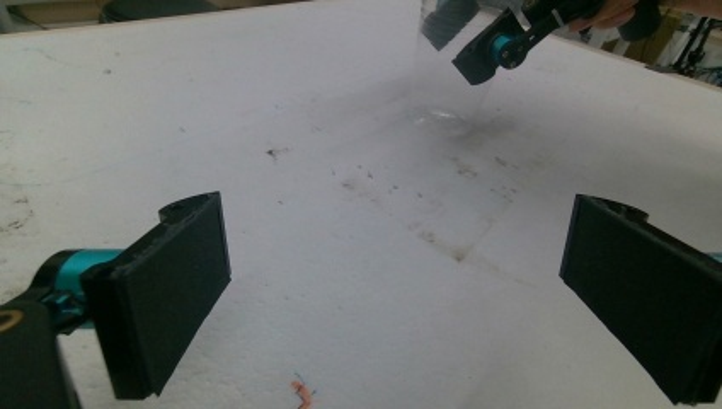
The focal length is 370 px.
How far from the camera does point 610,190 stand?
0.778 ft

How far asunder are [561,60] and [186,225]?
50.0 cm

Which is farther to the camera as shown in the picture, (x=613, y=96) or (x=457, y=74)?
(x=613, y=96)

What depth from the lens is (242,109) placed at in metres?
0.248

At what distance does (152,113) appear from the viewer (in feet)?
0.752

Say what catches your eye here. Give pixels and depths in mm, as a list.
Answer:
- small orange scrap [302,391]: 117 mm

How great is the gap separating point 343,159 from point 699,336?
0.581 ft

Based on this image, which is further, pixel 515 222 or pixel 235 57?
pixel 235 57

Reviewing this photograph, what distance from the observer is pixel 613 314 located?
0.268ft

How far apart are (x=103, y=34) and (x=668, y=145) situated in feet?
1.595

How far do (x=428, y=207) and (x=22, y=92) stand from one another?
0.838ft

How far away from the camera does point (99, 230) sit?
15.4 centimetres

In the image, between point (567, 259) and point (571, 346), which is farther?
point (571, 346)

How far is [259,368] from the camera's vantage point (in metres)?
0.120

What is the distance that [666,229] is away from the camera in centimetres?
21.2

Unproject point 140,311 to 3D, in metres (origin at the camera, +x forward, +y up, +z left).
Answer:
(0.061, -0.018, 0.037)

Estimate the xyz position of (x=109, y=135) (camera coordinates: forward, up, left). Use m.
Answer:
(0.206, 0.039, 0.141)

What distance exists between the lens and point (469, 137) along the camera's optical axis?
0.262 m
